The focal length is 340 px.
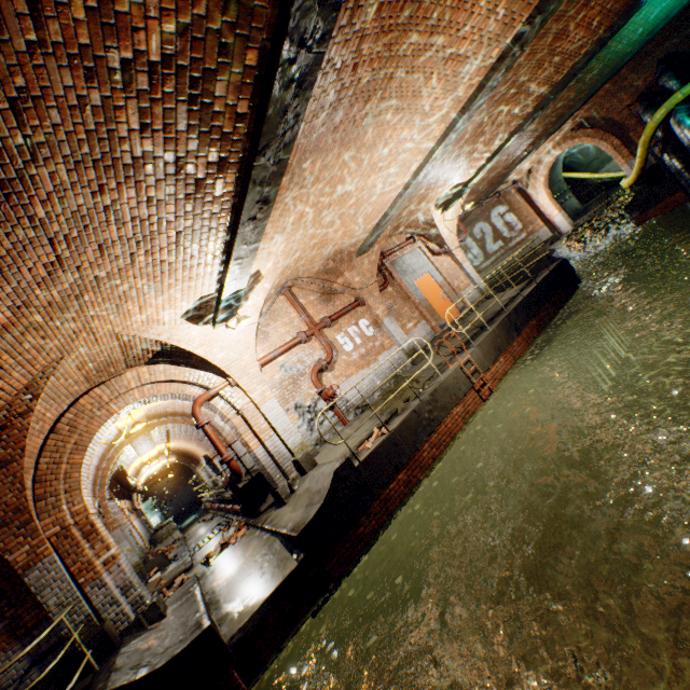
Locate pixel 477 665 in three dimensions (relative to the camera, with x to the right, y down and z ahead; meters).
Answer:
(2.50, 6.06, 6.52)

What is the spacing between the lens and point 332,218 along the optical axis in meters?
8.23

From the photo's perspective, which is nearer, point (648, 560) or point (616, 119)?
point (648, 560)

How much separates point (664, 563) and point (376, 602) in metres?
5.70

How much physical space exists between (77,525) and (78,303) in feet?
15.2

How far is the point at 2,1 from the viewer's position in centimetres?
212

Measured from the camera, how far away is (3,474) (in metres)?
6.02

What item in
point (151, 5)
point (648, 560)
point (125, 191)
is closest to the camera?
point (151, 5)

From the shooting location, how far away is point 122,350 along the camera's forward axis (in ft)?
23.2

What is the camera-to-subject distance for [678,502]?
7.61 metres

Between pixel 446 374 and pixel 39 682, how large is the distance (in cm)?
965

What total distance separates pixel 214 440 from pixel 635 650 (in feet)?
28.8

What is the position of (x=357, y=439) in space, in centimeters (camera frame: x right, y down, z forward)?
(31, 236, 862)

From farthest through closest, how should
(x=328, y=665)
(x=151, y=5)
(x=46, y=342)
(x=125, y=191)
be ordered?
(x=328, y=665)
(x=46, y=342)
(x=125, y=191)
(x=151, y=5)

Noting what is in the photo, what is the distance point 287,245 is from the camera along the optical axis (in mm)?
7762

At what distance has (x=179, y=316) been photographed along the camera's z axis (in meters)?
7.00

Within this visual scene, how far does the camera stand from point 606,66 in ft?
38.4

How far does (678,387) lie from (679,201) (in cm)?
884

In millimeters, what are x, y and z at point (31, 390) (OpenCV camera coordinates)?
(-5298, 775, 5836)

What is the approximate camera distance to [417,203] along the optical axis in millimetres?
11883

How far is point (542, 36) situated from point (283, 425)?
10.4 meters

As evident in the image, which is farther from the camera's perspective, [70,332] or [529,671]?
[529,671]

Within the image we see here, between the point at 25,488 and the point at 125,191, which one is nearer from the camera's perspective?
the point at 125,191
